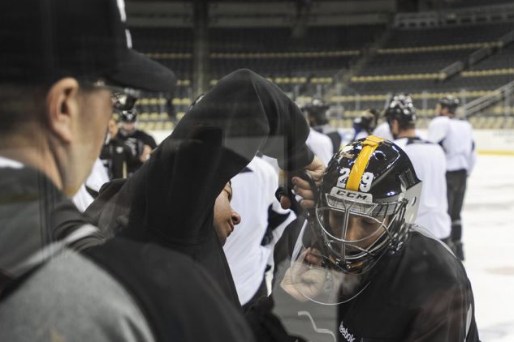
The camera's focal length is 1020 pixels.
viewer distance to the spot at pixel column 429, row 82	7.4 feet.
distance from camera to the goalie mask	7.0 feet.
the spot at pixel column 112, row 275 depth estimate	6.5 feet.
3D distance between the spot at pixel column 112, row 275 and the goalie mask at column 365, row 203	1.8 feet.
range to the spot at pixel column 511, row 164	7.8 feet.
